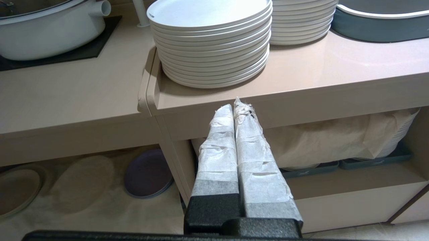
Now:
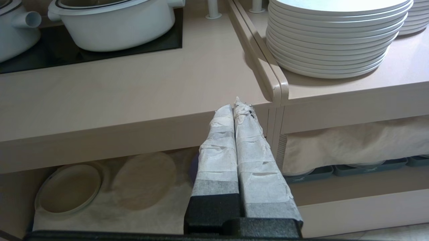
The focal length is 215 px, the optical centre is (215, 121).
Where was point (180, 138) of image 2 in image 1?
[70, 145]
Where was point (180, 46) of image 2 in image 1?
[97, 55]
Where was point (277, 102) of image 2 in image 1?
[151, 112]
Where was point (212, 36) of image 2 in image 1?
[133, 45]
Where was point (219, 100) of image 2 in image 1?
[101, 109]
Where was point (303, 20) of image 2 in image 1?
[166, 35]
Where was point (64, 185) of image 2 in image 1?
[3, 190]
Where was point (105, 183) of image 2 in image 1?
[45, 187]
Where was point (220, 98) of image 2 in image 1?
[103, 108]
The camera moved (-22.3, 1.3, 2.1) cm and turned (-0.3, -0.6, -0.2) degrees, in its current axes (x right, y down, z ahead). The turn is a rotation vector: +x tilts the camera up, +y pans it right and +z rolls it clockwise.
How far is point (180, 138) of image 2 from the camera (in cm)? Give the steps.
Match in image 1: (70, 145)
Lens distortion: small
Without the rotation = (70, 145) rotated by (0.3, 0.6, 0.2) degrees = (73, 143)
Parallax in x = 73 − 180 = -107 px
Pixels from centre = 73 − 215 = -142 px
Depth = (focal length × move right − pixels from centre × move ahead) ÷ parallax = (215 × (-22.3) − (-142) × 2.1) ÷ (-107) = (-4794.5 − (-298.2)) ÷ (-107) = -4496.3 ÷ (-107) = 42.0 cm
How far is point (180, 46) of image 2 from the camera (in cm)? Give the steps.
Match in image 1: (97, 55)
Lens distortion: small
Without the rotation = (97, 55) rotated by (0.3, 0.6, 0.2) degrees = (100, 54)
Parallax in x = 100 − 180 = -80 px
Pixels from centre = 100 − 215 = -115 px
Depth = (focal length × move right − pixels from centre × move ahead) ÷ parallax = (215 × (-22.3) − (-115) × 2.1) ÷ (-80) = (-4794.5 − (-241.5)) ÷ (-80) = -4553 ÷ (-80) = 56.9 cm
